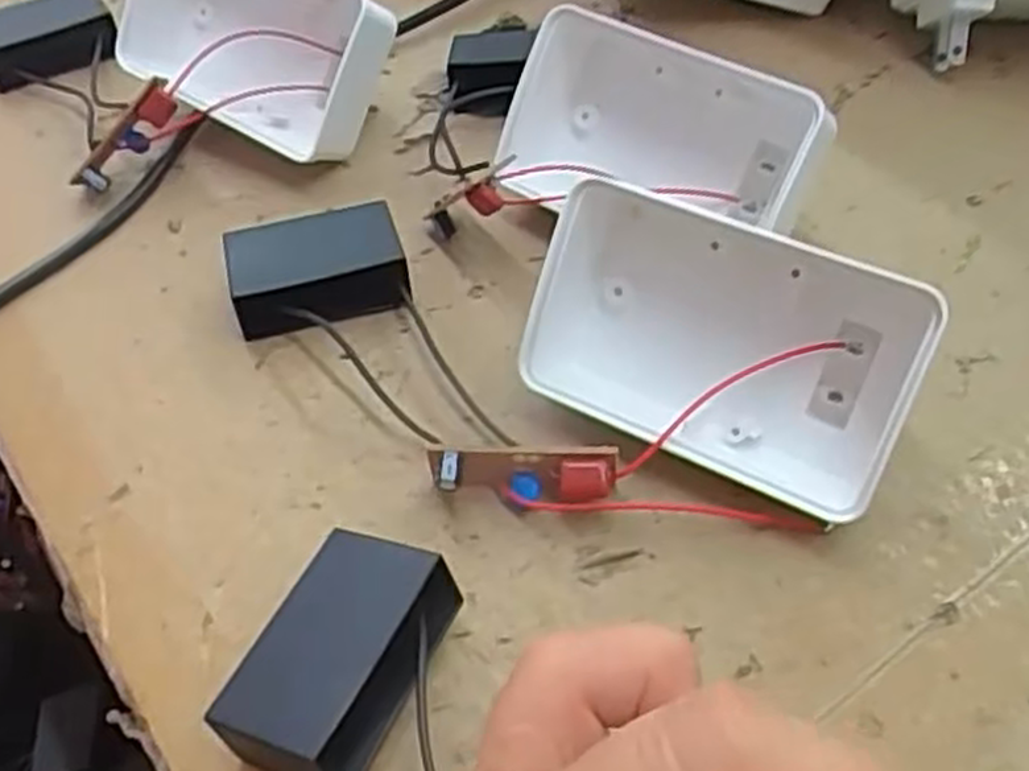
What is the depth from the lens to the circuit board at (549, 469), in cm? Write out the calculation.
Opposite edges: (430, 473), (616, 473)
True size across the line of sight ≈ 4.4 cm
Apparent size = 616 - 430 = 186 px
Focal length ≈ 1000 px
Distance = focal length × true size / apparent size = 1000 × 4.4 / 186 = 23.7 cm
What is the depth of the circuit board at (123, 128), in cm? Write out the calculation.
Opposite edges: (163, 79), (77, 184)
True size across the line of sight ≈ 4.5 cm
Apparent size = √((163 - 77)² + (184 - 79)²) = 136 px
Distance = focal length × true size / apparent size = 1000 × 4.5 / 136 = 33.1 cm
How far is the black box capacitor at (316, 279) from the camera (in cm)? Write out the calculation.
Opposite edges: (228, 290), (403, 251)
True size across the line of sight ≈ 5.2 cm
Apparent size = √((403 - 228)² + (290 - 251)²) = 179 px
Distance = focal length × true size / apparent size = 1000 × 5.2 / 179 = 29.1 cm
